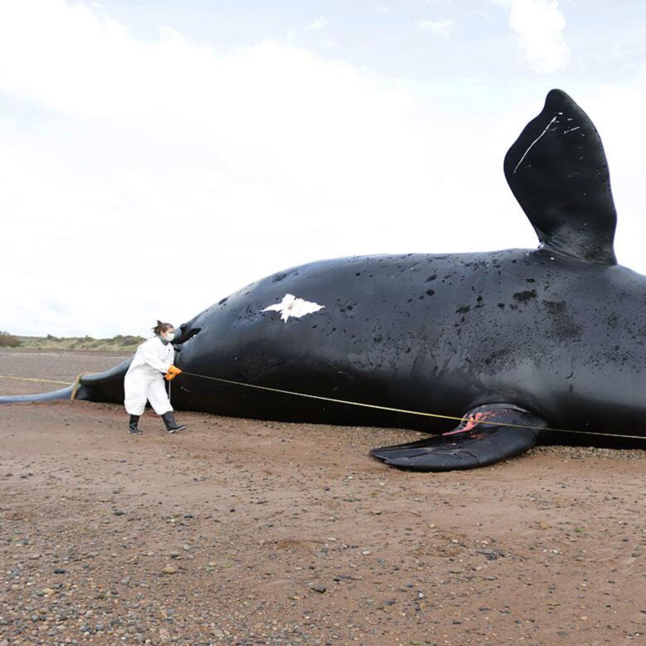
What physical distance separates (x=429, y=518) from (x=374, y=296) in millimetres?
4421

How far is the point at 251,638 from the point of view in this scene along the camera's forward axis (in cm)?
319

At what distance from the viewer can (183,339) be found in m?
10.2

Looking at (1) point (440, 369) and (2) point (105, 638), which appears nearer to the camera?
(2) point (105, 638)

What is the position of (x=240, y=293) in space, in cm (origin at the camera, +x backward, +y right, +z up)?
(-1006, -111, 39)

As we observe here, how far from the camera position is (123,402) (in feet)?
37.4

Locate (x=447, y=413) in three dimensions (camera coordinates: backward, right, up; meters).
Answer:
(-8.04, 1.33, -0.97)

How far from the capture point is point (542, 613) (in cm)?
339

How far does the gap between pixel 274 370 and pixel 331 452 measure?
2.09 metres

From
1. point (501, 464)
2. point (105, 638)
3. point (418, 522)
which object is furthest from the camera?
point (501, 464)

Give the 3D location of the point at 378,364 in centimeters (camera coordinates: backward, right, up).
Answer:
(-841, 62, -47)

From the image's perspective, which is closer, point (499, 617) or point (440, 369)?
point (499, 617)

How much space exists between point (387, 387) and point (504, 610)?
4957mm

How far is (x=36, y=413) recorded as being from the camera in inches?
401

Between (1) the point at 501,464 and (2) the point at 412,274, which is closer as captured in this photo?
(1) the point at 501,464

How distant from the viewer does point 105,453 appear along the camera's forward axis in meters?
7.12

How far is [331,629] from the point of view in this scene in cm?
327

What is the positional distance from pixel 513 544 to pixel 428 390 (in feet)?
12.8

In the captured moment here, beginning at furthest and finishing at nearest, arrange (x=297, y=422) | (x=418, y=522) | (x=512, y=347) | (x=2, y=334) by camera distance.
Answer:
(x=2, y=334), (x=297, y=422), (x=512, y=347), (x=418, y=522)

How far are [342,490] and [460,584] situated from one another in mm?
1900

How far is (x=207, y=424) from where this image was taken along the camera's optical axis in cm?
927

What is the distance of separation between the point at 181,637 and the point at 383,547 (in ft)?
4.50

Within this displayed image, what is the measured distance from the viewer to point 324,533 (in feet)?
14.5
